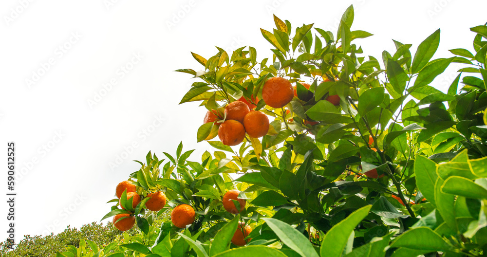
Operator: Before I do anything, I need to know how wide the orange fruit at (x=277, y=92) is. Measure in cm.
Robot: around 8 cm
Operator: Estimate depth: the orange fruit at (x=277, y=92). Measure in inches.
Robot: around 31 in
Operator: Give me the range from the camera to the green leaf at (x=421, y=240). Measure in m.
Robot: around 0.38 m
